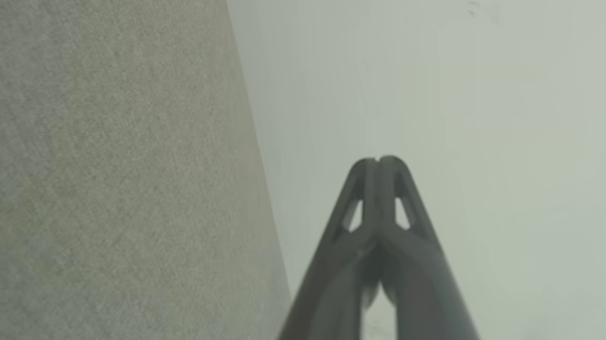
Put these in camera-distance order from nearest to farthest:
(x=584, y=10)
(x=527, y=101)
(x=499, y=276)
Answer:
(x=584, y=10), (x=527, y=101), (x=499, y=276)

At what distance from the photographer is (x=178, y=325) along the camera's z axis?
295 mm

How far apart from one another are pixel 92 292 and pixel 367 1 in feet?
1.46

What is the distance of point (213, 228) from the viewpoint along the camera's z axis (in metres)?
0.34

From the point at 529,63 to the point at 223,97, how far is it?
41.6 centimetres

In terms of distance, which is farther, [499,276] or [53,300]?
[499,276]

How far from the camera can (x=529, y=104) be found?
588mm

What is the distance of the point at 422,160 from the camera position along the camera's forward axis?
0.67 meters

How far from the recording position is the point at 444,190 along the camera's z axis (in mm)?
706

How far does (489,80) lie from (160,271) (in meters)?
0.48

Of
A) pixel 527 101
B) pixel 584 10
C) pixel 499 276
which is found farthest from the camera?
pixel 499 276

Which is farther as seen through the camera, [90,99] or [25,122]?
[90,99]

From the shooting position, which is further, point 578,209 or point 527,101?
point 578,209

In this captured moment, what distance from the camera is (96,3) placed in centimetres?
21.7

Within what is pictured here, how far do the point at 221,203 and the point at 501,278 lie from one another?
658 mm

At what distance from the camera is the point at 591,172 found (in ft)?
2.10

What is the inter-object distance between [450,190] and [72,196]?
0.60m

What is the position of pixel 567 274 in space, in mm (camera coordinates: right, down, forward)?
(499, 206, 786)

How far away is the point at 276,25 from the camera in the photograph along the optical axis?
580 mm

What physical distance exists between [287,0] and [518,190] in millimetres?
459

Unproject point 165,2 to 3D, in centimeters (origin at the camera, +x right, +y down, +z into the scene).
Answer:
(-7.9, -9.9, 27.7)

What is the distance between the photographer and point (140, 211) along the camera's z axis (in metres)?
0.25

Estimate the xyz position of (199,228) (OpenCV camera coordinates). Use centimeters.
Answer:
(-6.6, 3.8, 31.9)
